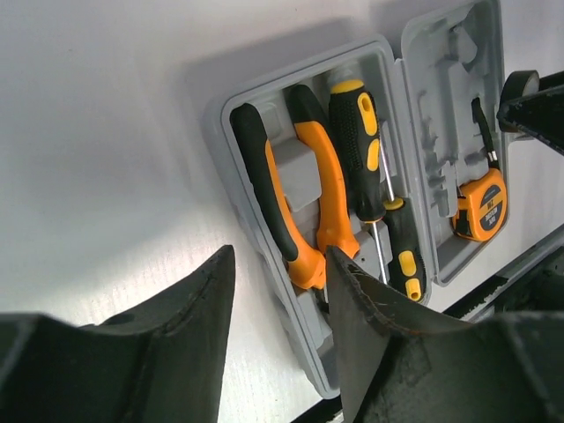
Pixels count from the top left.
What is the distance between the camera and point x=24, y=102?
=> It's about 12.4 cm away.
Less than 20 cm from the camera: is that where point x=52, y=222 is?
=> Yes.
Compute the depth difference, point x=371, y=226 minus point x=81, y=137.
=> Around 8.3 cm deeper.
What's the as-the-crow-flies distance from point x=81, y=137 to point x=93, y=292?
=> 6.6 cm
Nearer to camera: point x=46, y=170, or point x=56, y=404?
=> Point x=56, y=404.
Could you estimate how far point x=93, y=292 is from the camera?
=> That's 14.9 cm.
